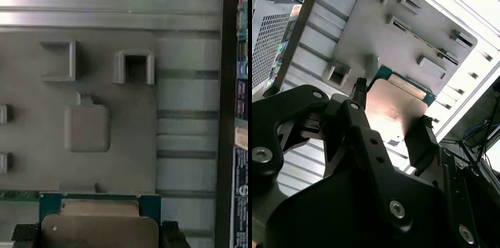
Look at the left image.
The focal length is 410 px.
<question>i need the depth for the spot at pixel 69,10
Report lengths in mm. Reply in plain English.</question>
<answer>The picture puts the spot at pixel 69,10 at a depth of 394 mm.</answer>
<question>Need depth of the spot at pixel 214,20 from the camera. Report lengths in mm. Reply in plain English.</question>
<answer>From the lens, the spot at pixel 214,20 is about 409 mm away.</answer>
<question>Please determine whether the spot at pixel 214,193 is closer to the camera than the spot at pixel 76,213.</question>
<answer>No</answer>
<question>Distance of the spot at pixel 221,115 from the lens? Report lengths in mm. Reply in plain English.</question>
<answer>From the viewpoint of this photo, the spot at pixel 221,115 is 405 mm away.</answer>
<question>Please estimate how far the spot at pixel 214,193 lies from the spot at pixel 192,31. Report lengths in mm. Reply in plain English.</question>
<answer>The spot at pixel 192,31 lies at a distance from the spot at pixel 214,193 of about 162 mm.</answer>
